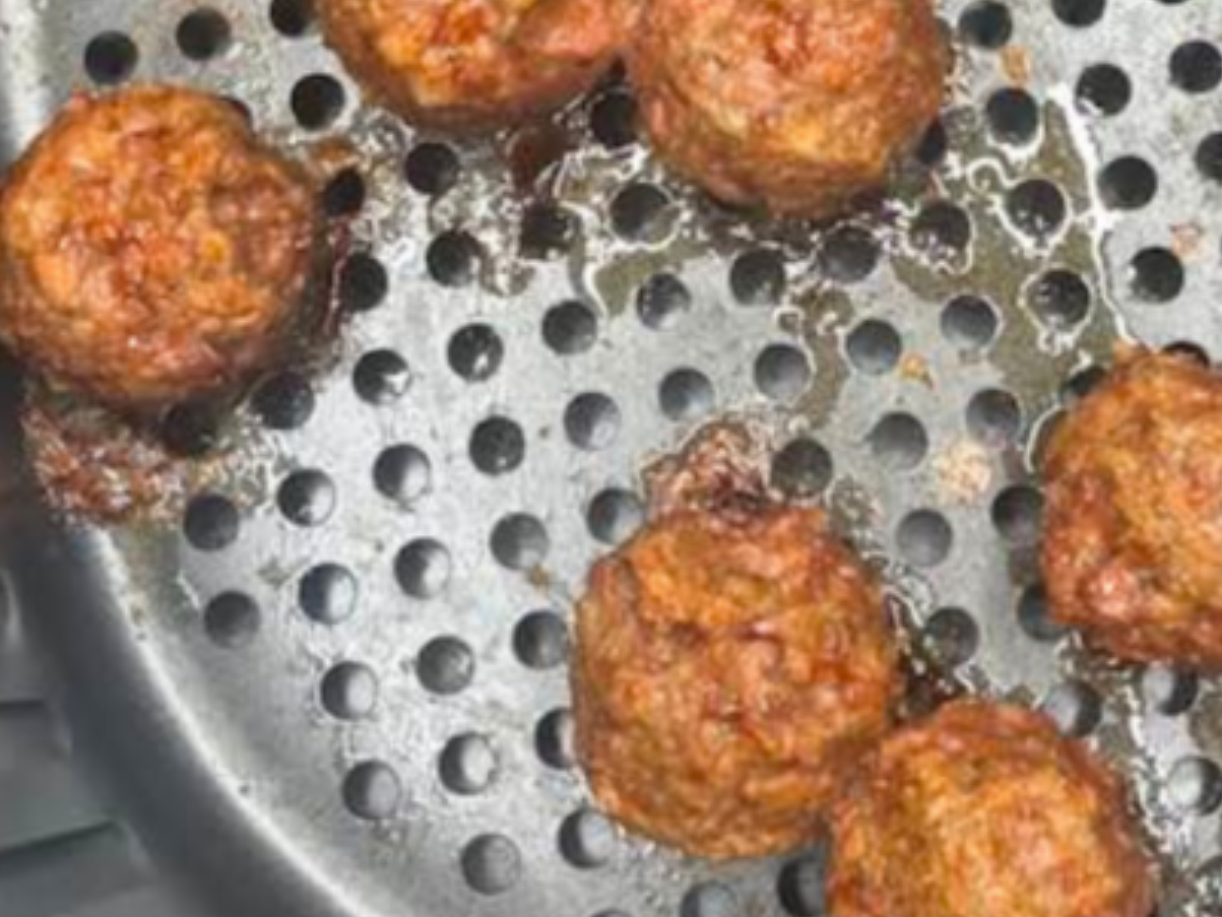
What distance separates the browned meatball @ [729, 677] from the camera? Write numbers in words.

Thirty-four centimetres

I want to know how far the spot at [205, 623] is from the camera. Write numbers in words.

Thirty-seven centimetres

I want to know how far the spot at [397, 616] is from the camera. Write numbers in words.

Thirty-seven centimetres

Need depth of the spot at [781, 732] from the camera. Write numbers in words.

Thirty-five centimetres

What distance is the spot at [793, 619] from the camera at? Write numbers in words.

Thirty-five centimetres

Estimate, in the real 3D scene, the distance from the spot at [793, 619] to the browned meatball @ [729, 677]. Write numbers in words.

One centimetre

